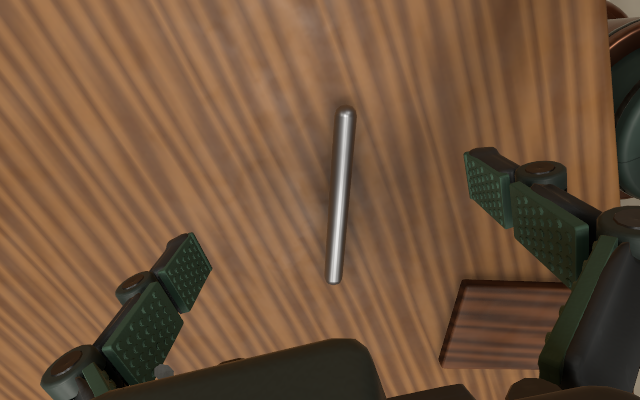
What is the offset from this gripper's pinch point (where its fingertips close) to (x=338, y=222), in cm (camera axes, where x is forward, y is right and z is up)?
(20.9, 1.7, -1.8)

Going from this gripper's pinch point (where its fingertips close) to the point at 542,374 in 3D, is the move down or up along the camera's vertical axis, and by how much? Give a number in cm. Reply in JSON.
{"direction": "down", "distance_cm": 2.6}

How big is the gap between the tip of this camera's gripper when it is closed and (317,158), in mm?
208

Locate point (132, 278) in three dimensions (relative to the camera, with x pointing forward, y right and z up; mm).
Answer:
(145, -80, -33)

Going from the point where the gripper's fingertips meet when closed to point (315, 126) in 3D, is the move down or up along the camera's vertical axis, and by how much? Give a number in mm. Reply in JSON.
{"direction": "up", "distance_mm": 85}

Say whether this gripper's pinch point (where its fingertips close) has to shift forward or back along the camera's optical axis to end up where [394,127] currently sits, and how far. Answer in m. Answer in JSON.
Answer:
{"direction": "forward", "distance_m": 0.191}

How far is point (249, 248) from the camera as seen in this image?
416 mm

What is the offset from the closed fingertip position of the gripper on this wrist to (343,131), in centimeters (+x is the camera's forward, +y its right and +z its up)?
(16.7, 1.9, 7.6)

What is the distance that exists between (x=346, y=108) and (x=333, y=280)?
20.4cm

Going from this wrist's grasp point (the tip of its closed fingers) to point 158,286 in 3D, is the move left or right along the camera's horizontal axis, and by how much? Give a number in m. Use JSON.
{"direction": "left", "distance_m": 0.070}

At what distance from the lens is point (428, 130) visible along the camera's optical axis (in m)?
0.366

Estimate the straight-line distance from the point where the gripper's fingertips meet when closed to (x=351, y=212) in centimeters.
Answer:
23.3

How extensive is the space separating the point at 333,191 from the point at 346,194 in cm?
1.4

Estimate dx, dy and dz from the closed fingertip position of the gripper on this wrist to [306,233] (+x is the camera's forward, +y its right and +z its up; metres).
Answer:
(0.239, -0.021, -0.033)

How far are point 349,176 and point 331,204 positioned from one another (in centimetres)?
3.8

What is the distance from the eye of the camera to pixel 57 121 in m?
0.345

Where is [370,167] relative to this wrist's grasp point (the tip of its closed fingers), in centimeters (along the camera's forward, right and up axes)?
(20.8, 5.2, 4.4)

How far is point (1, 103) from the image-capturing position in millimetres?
335

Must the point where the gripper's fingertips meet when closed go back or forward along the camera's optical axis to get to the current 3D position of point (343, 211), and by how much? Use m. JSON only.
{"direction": "forward", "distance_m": 0.205}

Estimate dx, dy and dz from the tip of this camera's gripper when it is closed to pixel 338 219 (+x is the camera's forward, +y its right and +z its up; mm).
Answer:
(208, 16, -14)
